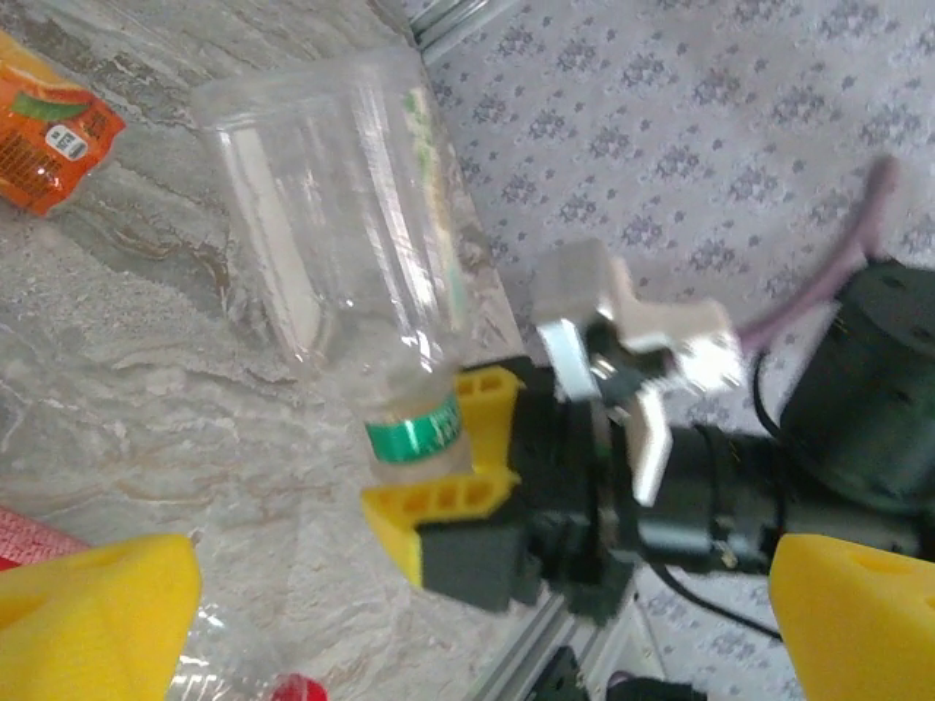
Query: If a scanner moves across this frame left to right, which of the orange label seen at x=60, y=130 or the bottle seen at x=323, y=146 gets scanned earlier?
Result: The orange label
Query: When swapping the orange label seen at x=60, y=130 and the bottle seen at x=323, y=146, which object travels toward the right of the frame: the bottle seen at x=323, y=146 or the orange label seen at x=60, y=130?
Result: The orange label
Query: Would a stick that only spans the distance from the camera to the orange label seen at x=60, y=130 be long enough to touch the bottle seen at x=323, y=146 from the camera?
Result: Yes
